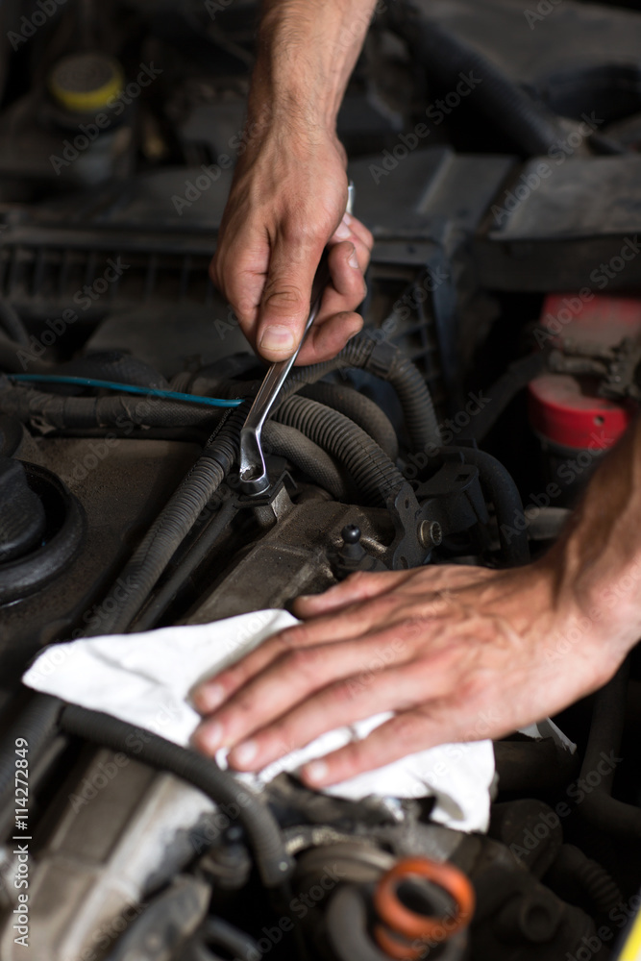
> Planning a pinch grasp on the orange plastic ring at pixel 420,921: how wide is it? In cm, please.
My estimate is 3.9 centimeters.
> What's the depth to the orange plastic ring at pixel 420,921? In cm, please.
49.8 centimeters, roughly.
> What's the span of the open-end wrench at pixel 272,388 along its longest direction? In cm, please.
Somewhere around 17.0 centimeters.
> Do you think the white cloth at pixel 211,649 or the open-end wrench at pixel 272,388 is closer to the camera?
Pretty sure it's the white cloth.
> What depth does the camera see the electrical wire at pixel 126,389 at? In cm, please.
I'd estimate 77.2 centimeters.
